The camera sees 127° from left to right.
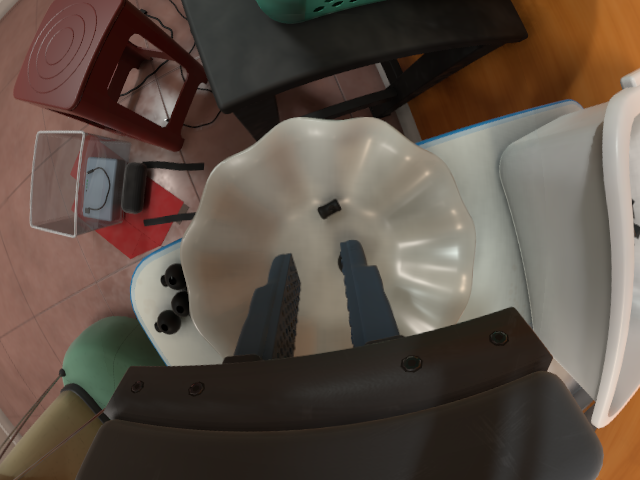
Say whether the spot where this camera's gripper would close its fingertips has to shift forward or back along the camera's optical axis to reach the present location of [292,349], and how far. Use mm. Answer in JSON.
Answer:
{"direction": "back", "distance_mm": 46}

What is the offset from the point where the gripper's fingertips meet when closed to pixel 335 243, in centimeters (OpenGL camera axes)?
(1.0, 1.0, -3.4)

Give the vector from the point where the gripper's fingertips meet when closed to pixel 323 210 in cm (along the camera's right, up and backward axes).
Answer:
(0.2, 3.0, -2.1)

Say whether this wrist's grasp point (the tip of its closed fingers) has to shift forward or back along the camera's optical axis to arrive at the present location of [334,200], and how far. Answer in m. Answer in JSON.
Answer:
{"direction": "forward", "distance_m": 0.022}

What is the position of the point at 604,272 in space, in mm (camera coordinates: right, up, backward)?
(162, -18, -106)

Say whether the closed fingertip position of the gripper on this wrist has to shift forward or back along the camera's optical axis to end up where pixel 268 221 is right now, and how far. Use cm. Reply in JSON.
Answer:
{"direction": "forward", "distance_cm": 2.1}

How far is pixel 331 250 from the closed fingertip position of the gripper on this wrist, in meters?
0.036

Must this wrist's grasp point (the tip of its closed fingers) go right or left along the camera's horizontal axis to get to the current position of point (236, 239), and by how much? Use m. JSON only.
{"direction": "left", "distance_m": 0.049}

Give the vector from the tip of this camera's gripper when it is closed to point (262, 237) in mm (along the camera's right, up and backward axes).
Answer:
(-35, 14, -22)

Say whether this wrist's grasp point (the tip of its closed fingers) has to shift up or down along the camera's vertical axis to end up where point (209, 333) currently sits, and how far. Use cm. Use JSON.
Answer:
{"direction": "down", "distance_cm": 4.4}

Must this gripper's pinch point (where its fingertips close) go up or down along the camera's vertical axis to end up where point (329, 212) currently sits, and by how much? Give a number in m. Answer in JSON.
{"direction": "up", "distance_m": 0.029}

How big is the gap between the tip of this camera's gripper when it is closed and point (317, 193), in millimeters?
47

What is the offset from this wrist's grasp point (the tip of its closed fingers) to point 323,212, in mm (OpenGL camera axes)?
(2, 29, -21)

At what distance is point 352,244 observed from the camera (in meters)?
0.140

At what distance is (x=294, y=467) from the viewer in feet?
0.125

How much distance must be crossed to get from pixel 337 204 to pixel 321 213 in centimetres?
1.1

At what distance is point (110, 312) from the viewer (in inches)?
31.55

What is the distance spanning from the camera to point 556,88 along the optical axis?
25.0 cm
